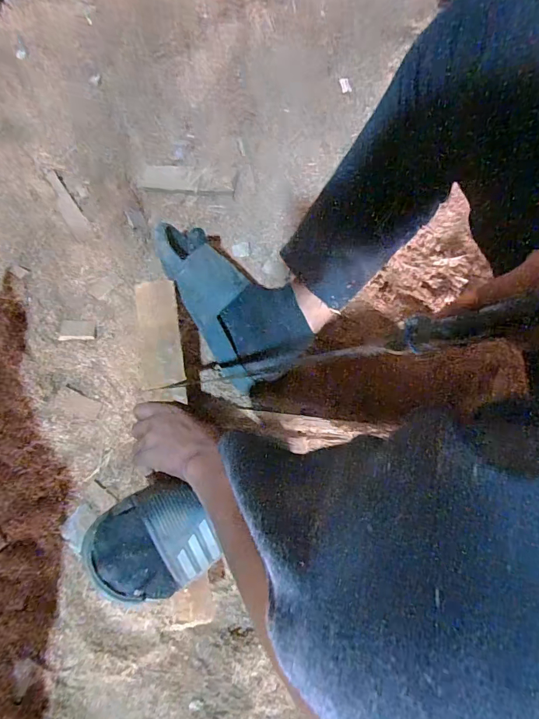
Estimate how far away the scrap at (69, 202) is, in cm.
70.3
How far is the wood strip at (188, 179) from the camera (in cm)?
71.9
